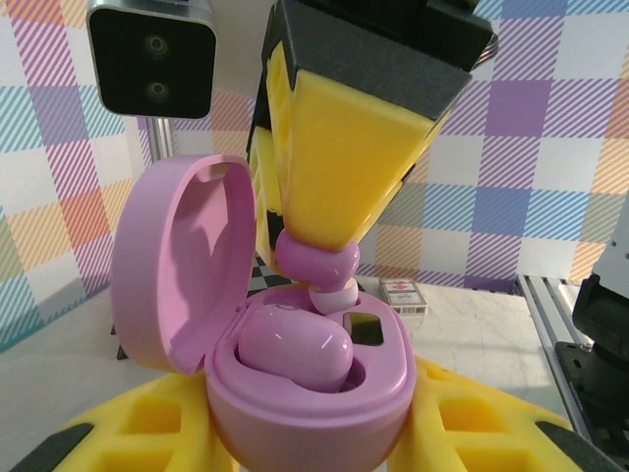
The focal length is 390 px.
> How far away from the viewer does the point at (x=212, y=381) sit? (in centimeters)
~6.7 centimeters.
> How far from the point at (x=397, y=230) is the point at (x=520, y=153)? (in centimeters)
~25.0 centimeters.
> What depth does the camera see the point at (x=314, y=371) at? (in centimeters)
~6.6 centimeters.
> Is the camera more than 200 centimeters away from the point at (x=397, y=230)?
No.
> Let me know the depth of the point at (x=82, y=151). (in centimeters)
~66.5 centimeters.
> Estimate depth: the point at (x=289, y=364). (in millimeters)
~66 millimeters.
